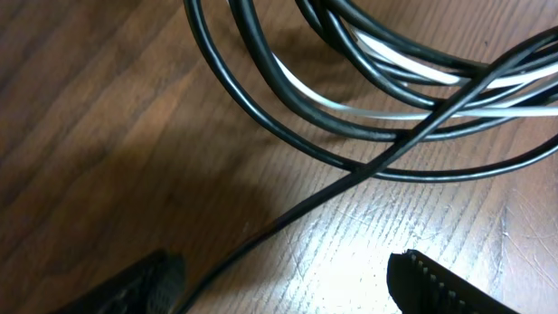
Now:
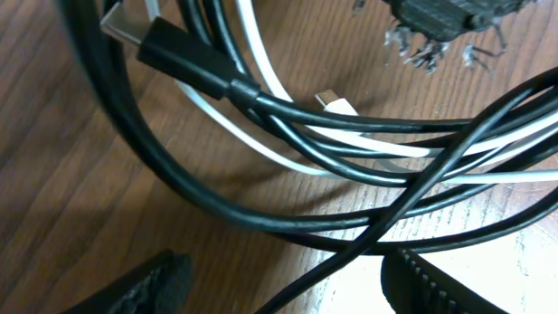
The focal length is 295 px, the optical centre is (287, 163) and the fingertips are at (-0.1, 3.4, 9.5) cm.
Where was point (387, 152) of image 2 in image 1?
[423, 75]
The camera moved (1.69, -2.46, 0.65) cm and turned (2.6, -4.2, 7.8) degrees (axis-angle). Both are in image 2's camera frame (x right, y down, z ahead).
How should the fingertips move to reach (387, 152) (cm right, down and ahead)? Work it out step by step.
In image 1: (423, 75)
Lens distortion: small
With the camera's turn undone = (423, 75) rotated by (-2.6, 4.2, -7.8) degrees = (435, 67)
Shift in y = 67 − 152 = -85 px
Pixels from centre = 67 − 163 = -96 px
Depth = (focal length × move down − pixels from centre × move ahead) ÷ shift = (295 × (-2.46) − (-96) × 0.65) ÷ (-85) = (-725.7 − (-62.4)) ÷ (-85) = -663.3 ÷ (-85) = 7.8 cm
Right of the camera = (x − centre x) × depth ÷ focal length = (387 − 287) × 7.8 ÷ 295 = 2.6 cm
Down from the camera = (y − centre y) × depth ÷ focal length = (152 − 163) × 7.8 ÷ 295 = -0.3 cm
From the fingertips = (right, down, depth) − fingertips = (2.6, -0.3, 7.8) − (-0.1, 3.4, 9.5) = (2.7, -3.7, -1.7) cm
Between the fingers? no
